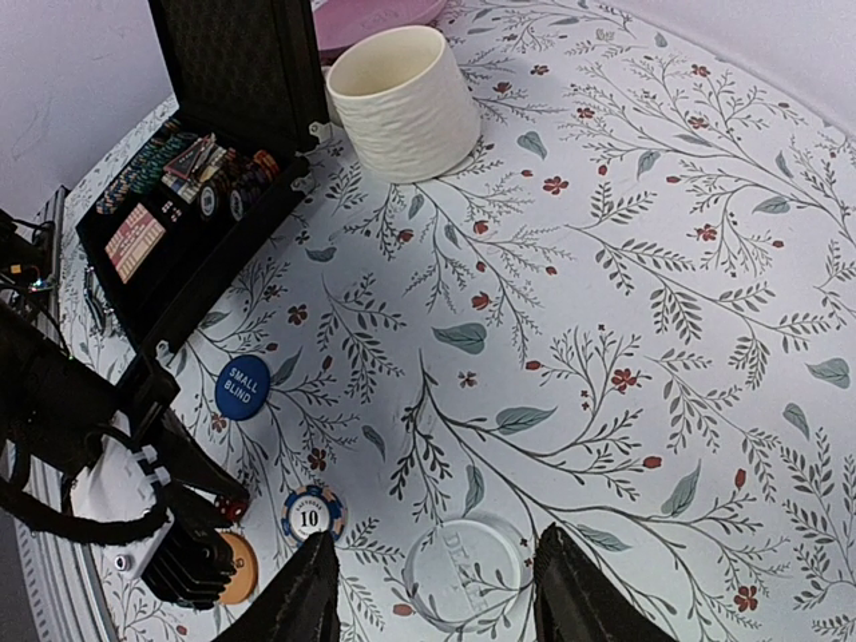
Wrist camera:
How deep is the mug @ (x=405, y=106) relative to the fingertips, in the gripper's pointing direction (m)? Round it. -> 0.24 meters
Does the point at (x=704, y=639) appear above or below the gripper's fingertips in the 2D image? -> below
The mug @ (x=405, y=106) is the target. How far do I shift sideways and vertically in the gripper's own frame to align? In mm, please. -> 15 millimeters left, 95 millimeters up
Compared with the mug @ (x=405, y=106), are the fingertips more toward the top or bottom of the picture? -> bottom
